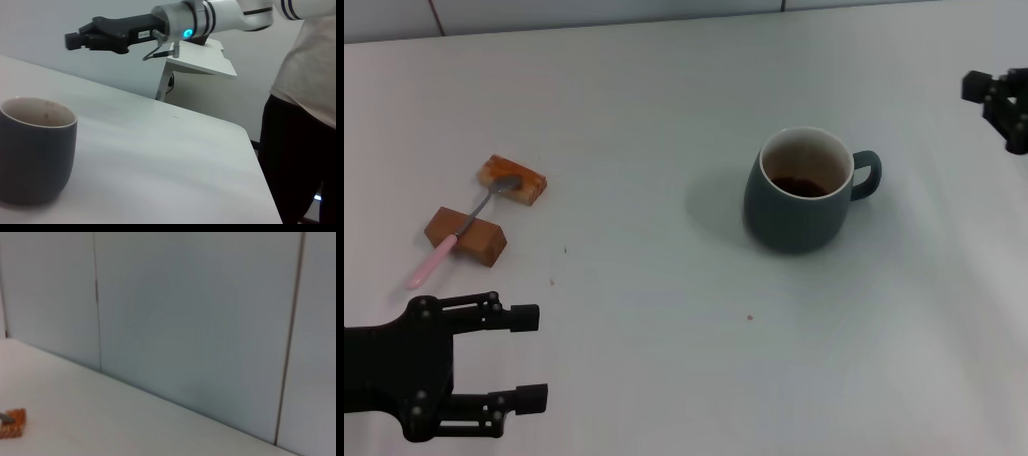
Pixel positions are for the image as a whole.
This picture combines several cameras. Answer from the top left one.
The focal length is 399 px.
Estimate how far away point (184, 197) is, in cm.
48.9
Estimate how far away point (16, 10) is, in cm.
84.9
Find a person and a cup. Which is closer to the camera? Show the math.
Person: pixel (313, 82), depth ≈ 84.8 cm
Cup: pixel (29, 150), depth ≈ 38.0 cm
Depths: 38.0 < 84.8
Closer to the camera: cup
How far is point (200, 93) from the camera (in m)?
2.562
